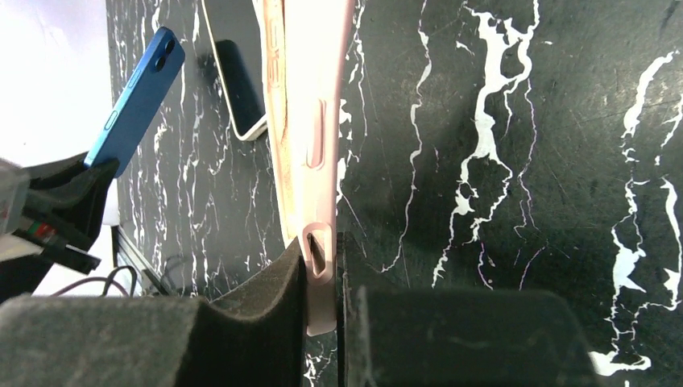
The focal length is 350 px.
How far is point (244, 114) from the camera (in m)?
0.28
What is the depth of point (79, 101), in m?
0.63
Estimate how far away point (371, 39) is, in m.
0.20
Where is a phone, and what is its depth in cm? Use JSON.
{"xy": [157, 68], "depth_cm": 31.2}
